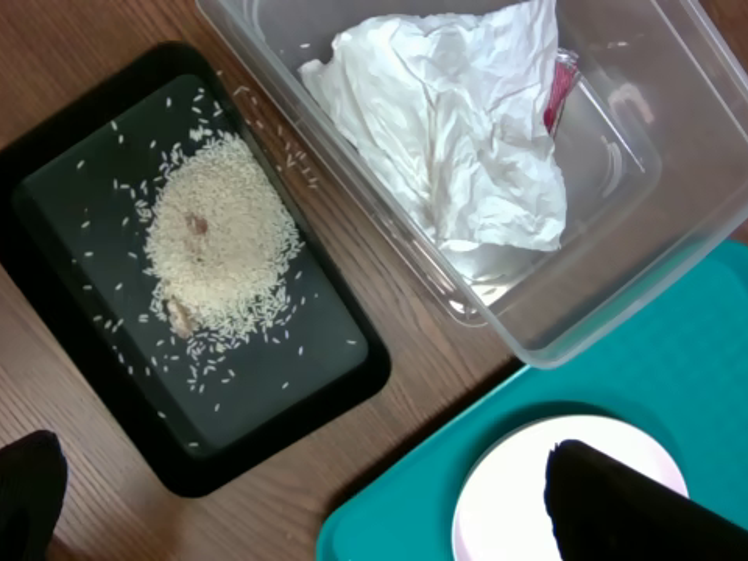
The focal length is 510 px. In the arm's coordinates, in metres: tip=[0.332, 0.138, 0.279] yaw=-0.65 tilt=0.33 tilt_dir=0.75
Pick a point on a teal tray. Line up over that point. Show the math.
Teal tray: at (692, 373)
Spot straight below the gripper: (286, 277)
Offset right in the picture ≈ 0.324 m
Offset up in the picture ≈ -0.077 m
Picture right, in the arm's axes = (cos(yaw), sin(yaw)) = (cos(-0.65), sin(-0.65)) = (0.796, -0.605)
Picture up, in the arm's axes = (-sin(yaw), cos(yaw)) = (0.605, 0.796)
Move = offset right × picture right + offset up × picture up = 0.324 × (0.796, -0.605) + (-0.077) × (0.605, 0.796) = (0.211, -0.257) m
Goal = tip + move = (0.332, 0.138) + (0.211, -0.257) = (0.543, -0.119) m
Distance to move = √(0.211² + (-0.257)²) = 0.333 m
Lined up before the move (within 0.02 m)? 0.333 ≥ 0.02, so no
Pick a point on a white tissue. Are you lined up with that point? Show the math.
White tissue: at (429, 88)
Spot straight below the gripper: (286, 277)
Offset right in the picture ≈ 0.091 m
Offset up in the picture ≈ 0.127 m
Picture right, in the arm's axes = (cos(yaw), sin(yaw)) = (cos(-0.65), sin(-0.65)) = (0.796, -0.605)
Picture up, in the arm's axes = (-sin(yaw), cos(yaw)) = (0.605, 0.796)
Move = offset right × picture right + offset up × picture up = 0.091 × (0.796, -0.605) + 0.127 × (0.605, 0.796) = (0.149, 0.046) m
Goal = tip + move = (0.332, 0.138) + (0.149, 0.046) = (0.481, 0.184) m
Distance to move = √(0.149² + 0.046²) = 0.156 m
Lined up (within 0.02 m)? 0.156 ≥ 0.02, so no
